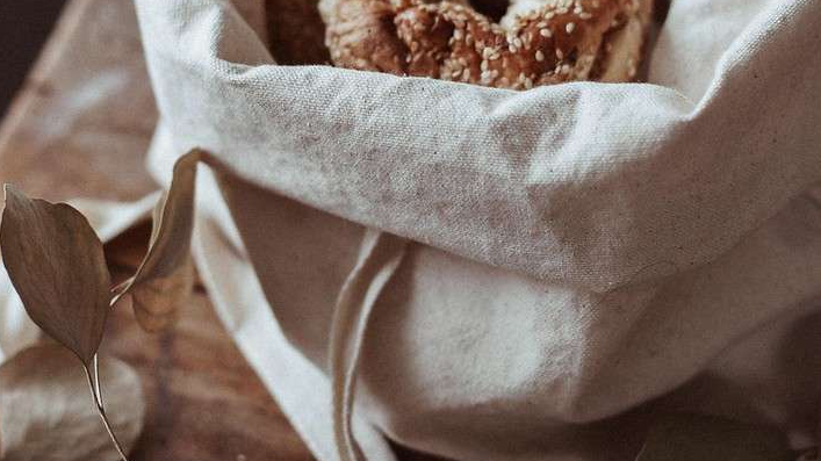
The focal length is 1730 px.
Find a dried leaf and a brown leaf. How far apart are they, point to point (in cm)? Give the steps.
Dried leaf: at (167, 253), depth ≈ 51.8 cm
Brown leaf: at (56, 269), depth ≈ 48.9 cm
Difference across the image ≈ 2.8 cm
Depth difference = 51.8 − 48.9 = 2.9 cm
Distance = √(difference across the image² + depth difference²) = √(2.8² + 2.9²) = 4.0 cm
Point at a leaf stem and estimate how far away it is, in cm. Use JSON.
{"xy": [109, 427], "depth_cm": 48.5}
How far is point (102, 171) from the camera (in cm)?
64.4
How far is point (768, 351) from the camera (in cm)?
53.0
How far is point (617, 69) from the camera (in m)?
0.521
